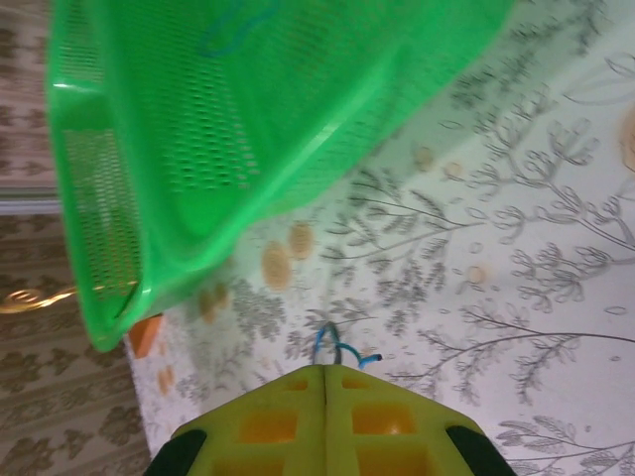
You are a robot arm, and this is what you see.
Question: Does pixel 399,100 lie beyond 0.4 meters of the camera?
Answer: No.

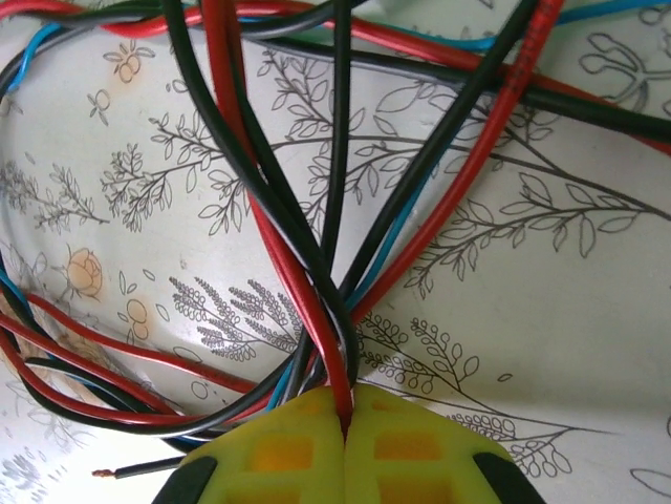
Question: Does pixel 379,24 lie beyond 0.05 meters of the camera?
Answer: Yes.

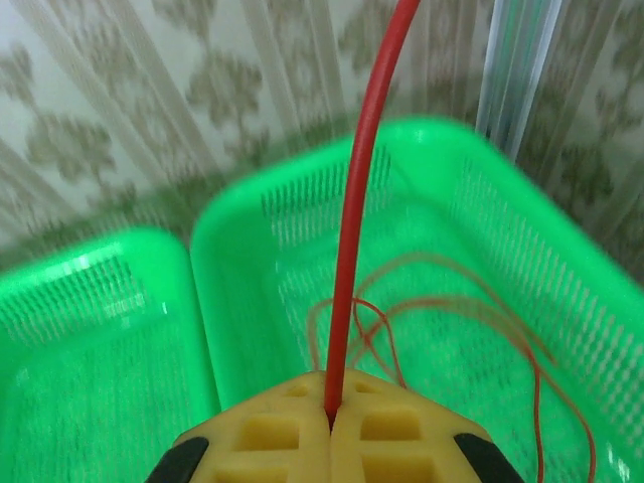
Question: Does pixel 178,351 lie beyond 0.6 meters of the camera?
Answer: No.

